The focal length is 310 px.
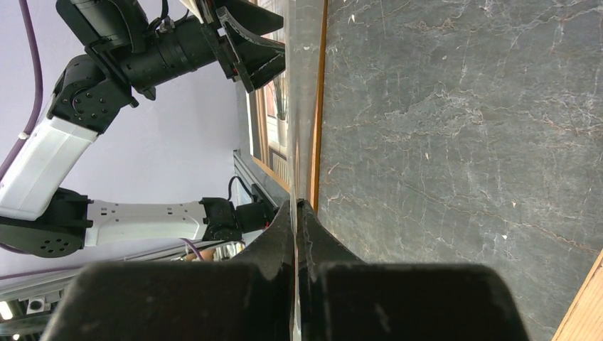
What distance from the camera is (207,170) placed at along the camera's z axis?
3.044ft

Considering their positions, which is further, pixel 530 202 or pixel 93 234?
pixel 93 234

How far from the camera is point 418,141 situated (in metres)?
0.253

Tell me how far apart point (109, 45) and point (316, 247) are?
35.7cm

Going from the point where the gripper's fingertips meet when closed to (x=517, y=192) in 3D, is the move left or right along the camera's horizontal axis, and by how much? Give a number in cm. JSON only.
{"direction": "right", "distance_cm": 13.5}

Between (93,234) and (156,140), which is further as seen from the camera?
(156,140)

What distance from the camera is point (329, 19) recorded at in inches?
13.41

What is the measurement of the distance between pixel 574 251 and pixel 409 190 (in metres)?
0.122

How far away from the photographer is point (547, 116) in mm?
166

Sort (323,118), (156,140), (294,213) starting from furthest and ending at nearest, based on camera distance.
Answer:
(156,140)
(323,118)
(294,213)

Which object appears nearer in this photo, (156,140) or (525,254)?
(525,254)

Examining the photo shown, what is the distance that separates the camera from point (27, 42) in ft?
2.125

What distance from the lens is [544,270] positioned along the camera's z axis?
0.180 meters

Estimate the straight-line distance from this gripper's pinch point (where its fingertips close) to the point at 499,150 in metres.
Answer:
0.138

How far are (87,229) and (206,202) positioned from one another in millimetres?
205

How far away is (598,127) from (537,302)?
0.356 feet

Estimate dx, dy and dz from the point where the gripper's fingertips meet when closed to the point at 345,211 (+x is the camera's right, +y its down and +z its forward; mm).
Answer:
(58, 32, 230)

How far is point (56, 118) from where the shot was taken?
0.353 metres

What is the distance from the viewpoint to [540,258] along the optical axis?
0.595 ft

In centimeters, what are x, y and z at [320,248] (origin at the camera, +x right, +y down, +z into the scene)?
(0.6, 2.1, 8.6)

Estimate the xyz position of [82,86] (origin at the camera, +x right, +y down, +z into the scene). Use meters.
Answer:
(-0.246, -0.097, 0.346)

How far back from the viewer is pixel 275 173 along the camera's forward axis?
1.945 ft

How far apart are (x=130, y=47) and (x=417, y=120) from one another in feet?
1.042

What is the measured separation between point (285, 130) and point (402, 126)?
0.886 ft

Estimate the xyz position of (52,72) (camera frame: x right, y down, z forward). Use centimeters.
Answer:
(-55.5, -22.3, 68.3)

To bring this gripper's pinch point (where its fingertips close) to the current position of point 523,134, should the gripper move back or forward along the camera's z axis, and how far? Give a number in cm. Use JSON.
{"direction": "forward", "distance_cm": 2.9}

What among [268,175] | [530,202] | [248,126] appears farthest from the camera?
[248,126]
